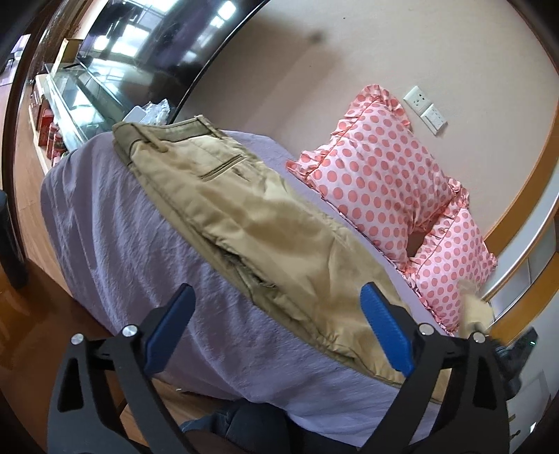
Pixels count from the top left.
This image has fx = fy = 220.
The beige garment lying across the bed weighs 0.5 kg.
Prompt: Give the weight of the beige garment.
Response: 0.5 kg

Prompt: Estimate the distance that separates the purple bed at column 115, row 244 and point column 276, row 387.
Response: ~0.241 m

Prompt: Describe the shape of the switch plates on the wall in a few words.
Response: Square with slightly rounded corners

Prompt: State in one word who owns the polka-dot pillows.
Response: Unknown; the photo can't tell me that.

Prompt: the depth at point column 367, row 291?
Response: ~0.103 m

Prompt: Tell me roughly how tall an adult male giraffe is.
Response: About 5 to 5.5 metres

Prompt: Given point column 138, row 177 and point column 346, row 64, return the one farther from the camera.
Response: point column 346, row 64

Prompt: What's the range from the camera to point column 276, row 387?
Response: ~0.213 m

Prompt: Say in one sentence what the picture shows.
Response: A tilted wide-angle view of a bedroom shows a bed with a purple-grey cover, a rumpled beige garment and pink polka-dot pillows, with two blue-tipped gripper fingers in the foreground.

